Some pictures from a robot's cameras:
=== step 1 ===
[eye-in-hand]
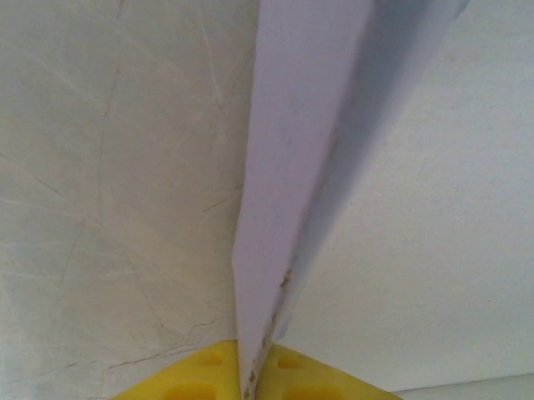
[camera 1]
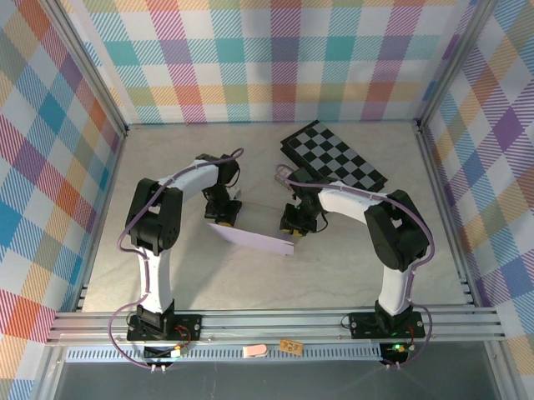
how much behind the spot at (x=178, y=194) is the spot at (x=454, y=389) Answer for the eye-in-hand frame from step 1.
It's 7.5 centimetres farther away.
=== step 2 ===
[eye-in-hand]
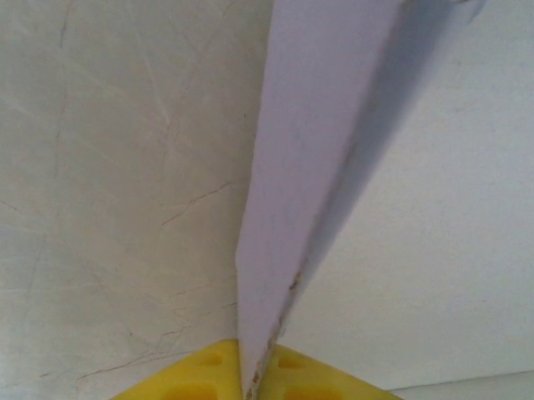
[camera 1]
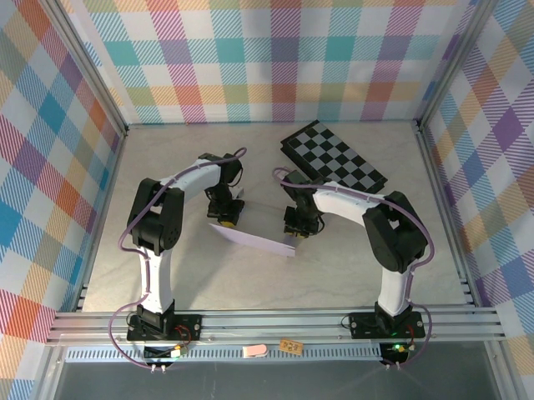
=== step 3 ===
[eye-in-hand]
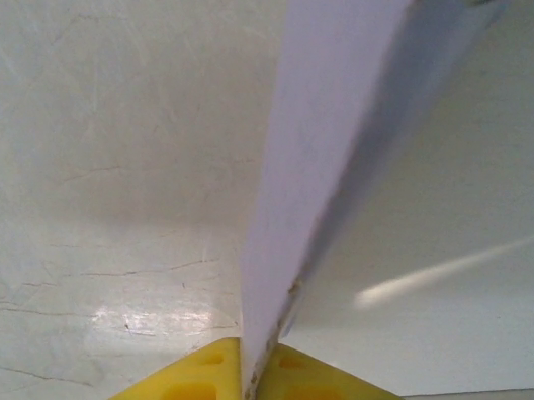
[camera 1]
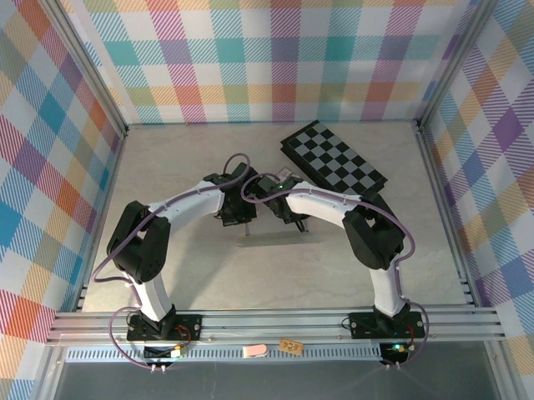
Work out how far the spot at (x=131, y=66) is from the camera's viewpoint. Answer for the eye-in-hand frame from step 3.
11.2 centimetres or so.
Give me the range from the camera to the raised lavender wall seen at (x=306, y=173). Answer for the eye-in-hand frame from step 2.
I'd estimate 5.8 centimetres.
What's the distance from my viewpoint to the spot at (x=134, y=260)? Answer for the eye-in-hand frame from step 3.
Roughly 12.6 centimetres.
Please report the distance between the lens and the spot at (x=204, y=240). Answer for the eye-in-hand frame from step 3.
It's about 12.9 centimetres away.
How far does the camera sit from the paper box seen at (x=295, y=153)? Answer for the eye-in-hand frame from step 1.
It's about 6.0 centimetres away.
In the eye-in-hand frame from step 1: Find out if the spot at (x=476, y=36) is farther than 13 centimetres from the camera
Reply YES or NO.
NO.
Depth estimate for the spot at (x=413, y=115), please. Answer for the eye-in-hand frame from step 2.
Maybe 7.7 centimetres.
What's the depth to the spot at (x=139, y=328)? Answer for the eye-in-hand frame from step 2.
I'd estimate 9.8 centimetres.
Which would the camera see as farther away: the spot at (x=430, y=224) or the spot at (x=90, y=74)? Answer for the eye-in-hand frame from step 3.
The spot at (x=430, y=224), it's more distant.
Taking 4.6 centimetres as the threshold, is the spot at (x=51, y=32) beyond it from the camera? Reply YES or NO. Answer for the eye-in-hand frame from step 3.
YES.
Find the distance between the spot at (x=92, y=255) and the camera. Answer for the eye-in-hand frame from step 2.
Estimated at 8.2 centimetres.
